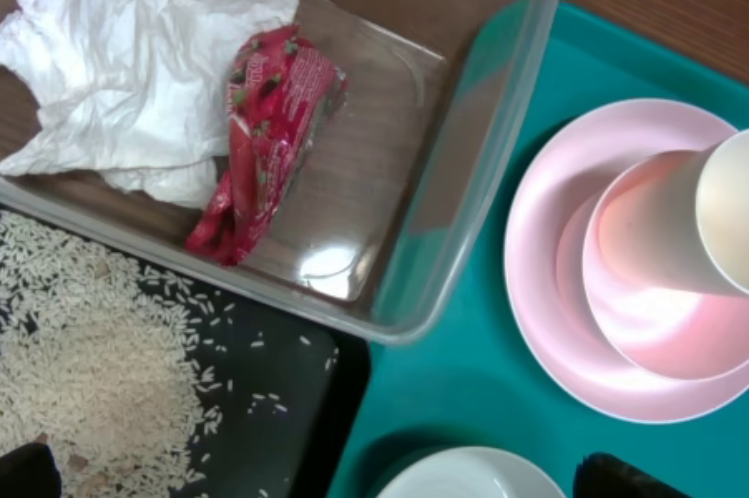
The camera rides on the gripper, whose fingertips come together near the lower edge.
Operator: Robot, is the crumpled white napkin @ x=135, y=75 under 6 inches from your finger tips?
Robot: No.
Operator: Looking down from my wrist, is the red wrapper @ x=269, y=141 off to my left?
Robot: Yes.
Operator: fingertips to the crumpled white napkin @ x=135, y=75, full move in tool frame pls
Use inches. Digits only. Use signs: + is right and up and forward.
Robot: (-3.5, 1.9, 8.2)
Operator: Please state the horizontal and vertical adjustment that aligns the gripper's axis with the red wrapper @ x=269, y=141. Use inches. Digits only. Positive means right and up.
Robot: (-0.9, 0.9)
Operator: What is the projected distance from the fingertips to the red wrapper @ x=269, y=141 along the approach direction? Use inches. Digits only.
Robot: 7.1
